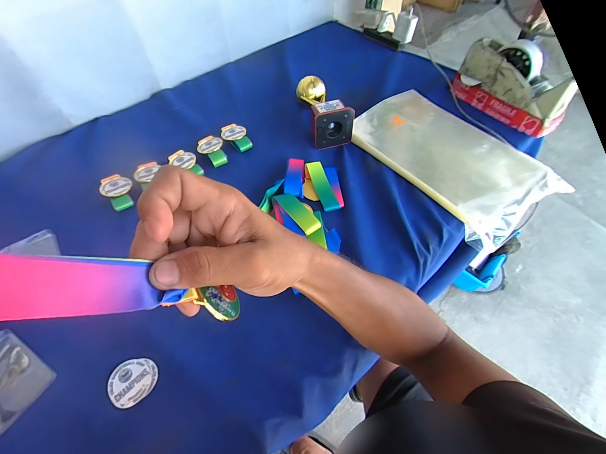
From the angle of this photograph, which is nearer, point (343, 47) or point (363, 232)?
point (363, 232)

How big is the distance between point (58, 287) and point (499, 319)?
1426mm

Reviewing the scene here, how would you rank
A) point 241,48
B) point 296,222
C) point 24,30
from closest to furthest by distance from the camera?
point 296,222 < point 24,30 < point 241,48

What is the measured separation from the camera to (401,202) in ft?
1.466

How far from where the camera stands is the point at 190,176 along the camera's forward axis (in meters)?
0.166

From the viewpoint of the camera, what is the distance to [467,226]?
16.82 inches

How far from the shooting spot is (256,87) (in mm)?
623

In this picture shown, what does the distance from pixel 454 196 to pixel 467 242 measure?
8.3 cm

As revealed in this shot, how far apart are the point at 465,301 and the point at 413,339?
1.108m

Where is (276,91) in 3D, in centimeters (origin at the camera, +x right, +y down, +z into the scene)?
(-5.8, -29.5, 61.2)

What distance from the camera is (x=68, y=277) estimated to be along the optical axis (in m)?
0.133

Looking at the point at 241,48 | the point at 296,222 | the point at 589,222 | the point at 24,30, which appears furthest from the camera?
the point at 589,222

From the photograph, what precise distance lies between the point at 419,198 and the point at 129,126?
571 millimetres

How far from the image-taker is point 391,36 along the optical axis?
731 millimetres

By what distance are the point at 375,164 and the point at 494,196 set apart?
0.640 feet

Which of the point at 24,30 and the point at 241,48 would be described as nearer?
the point at 24,30

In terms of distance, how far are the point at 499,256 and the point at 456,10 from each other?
60.32 inches

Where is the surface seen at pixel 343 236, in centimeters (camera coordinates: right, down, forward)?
(6.1, 1.4, 41.7)

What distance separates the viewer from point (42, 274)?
0.127m

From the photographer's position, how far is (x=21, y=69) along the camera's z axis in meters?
0.475

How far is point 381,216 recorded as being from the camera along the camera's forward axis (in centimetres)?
43.3

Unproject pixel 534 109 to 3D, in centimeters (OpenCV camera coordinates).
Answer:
(39.5, -20.0, 47.9)

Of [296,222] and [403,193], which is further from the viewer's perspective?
[403,193]
